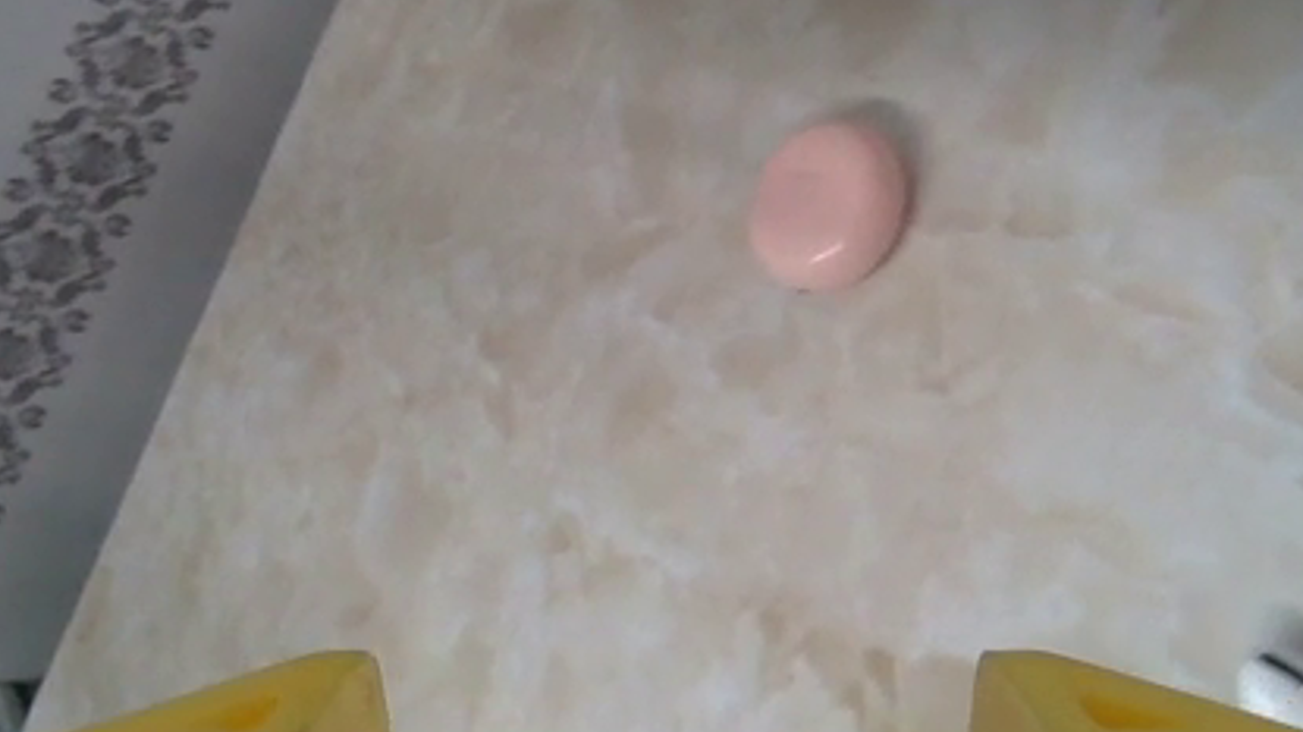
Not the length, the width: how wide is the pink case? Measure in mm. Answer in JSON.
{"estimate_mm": 48}

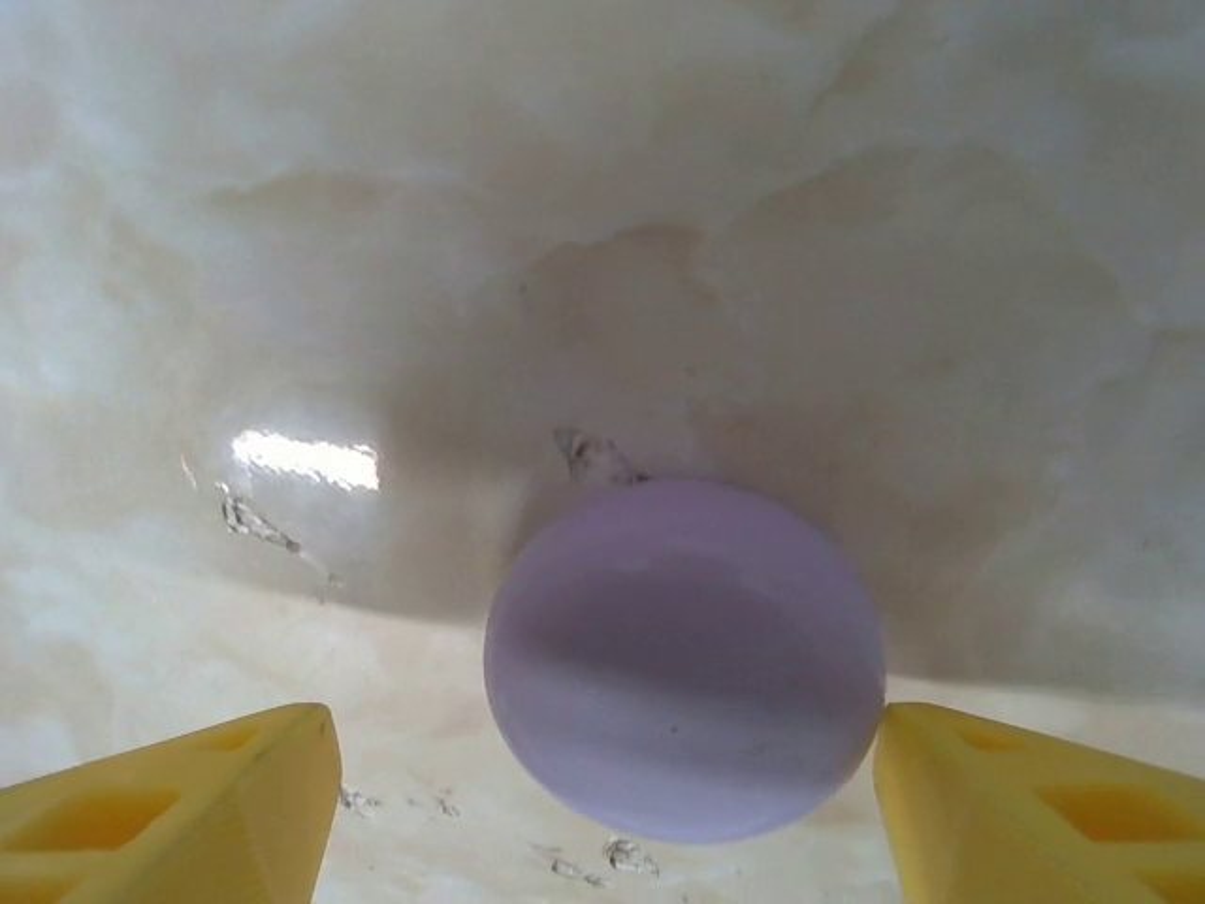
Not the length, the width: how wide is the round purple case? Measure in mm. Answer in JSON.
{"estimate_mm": 49}

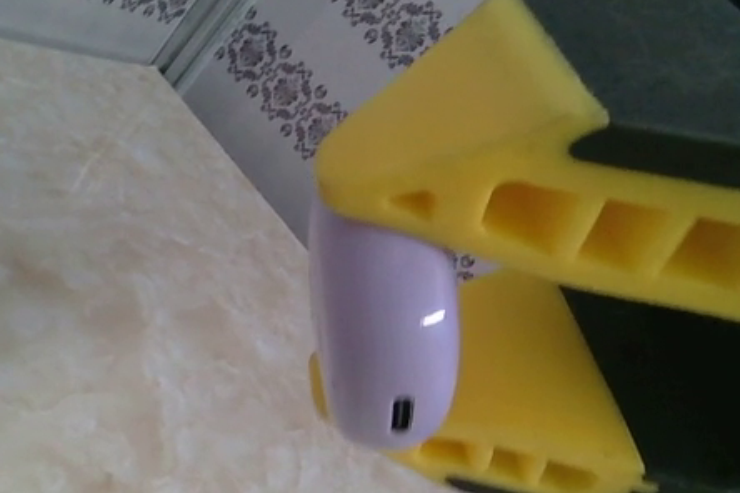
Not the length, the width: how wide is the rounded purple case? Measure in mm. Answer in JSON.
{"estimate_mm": 22}

